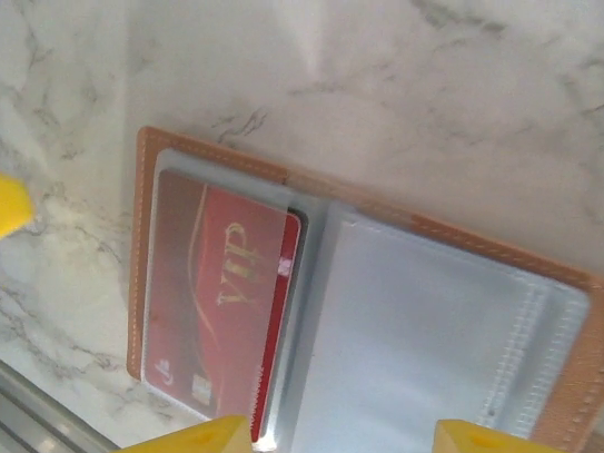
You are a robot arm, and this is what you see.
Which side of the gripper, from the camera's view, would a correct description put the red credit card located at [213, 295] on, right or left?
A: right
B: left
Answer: B
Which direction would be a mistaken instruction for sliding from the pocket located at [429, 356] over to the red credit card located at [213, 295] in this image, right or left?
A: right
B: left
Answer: A
